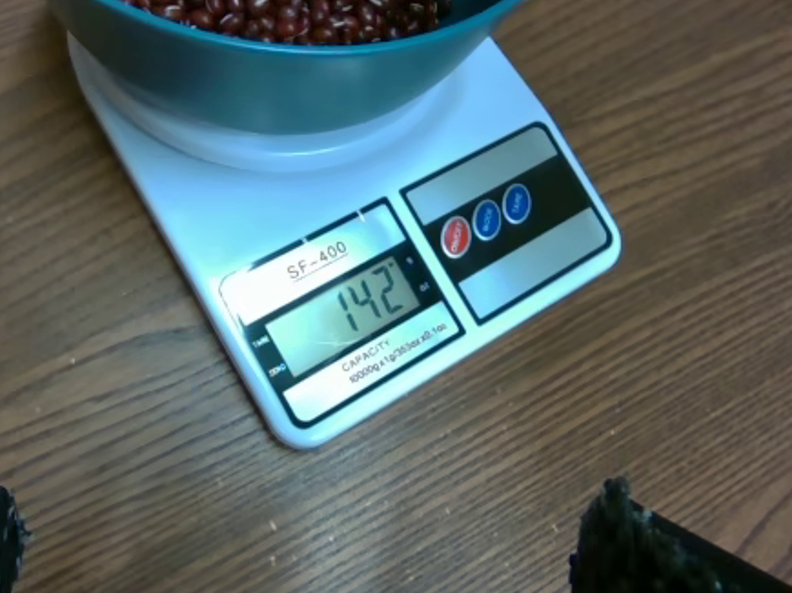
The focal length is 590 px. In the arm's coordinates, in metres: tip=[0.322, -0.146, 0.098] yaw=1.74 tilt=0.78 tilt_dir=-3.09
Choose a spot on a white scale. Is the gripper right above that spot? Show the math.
White scale: at (326, 311)
Spot straight below the gripper: (271, 514)
Error right in the image ≈ 0.016 m
Error up in the image ≈ 0.064 m
Image right, in the arm's axes = (cos(yaw), sin(yaw)) = (cos(1.74), sin(1.74)) = (-0.168, 0.986)
Image up, in the arm's axes = (-sin(yaw), cos(yaw)) = (-0.986, -0.168)
Move = error right × image right + error up × image up = 0.016 × (-0.168, 0.986) + 0.064 × (-0.986, -0.168) = (-0.066, 0.005) m
Goal = tip + move = (0.322, -0.146) + (-0.066, 0.005) = (0.256, -0.141) m
Distance to move = √((-0.066)² + 0.005²) = 0.066 m
Lined up (within 0.02 m)? 0.066 ≥ 0.02, so no
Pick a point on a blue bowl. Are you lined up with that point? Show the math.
Blue bowl: at (274, 75)
Spot straight below the gripper: (271, 514)
Error right in the image ≈ -0.007 m
Error up in the image ≈ 0.097 m
Image right, in the arm's axes = (cos(yaw), sin(yaw)) = (cos(1.74), sin(1.74)) = (-0.168, 0.986)
Image up, in the arm's axes = (-sin(yaw), cos(yaw)) = (-0.986, -0.168)
Move = error right × image right + error up × image up = -0.007 × (-0.168, 0.986) + 0.097 × (-0.986, -0.168) = (-0.094, -0.023) m
Goal = tip + move = (0.322, -0.146) + (-0.094, -0.023) = (0.228, -0.169) m
Distance to move = √((-0.094)² + (-0.023)²) = 0.097 m
Lined up (within 0.02 m)? 0.097 ≥ 0.02, so no
